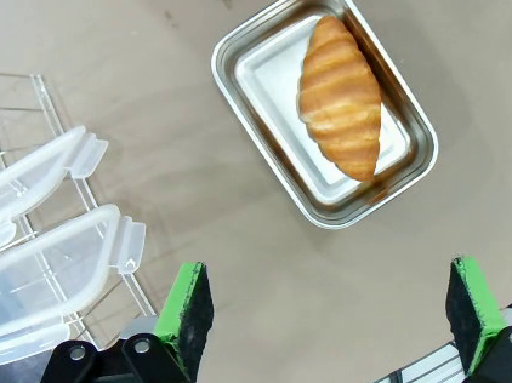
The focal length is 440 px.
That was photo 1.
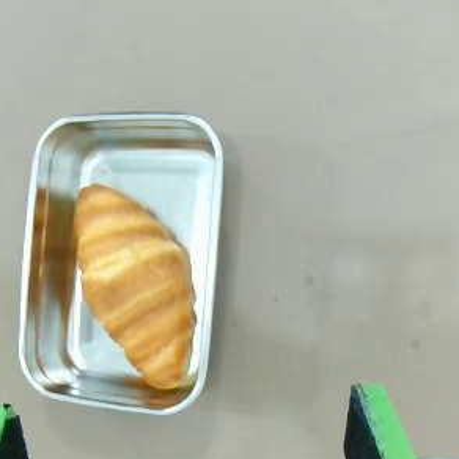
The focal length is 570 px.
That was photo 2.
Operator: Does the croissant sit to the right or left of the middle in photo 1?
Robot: right
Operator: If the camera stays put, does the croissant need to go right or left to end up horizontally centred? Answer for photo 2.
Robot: right
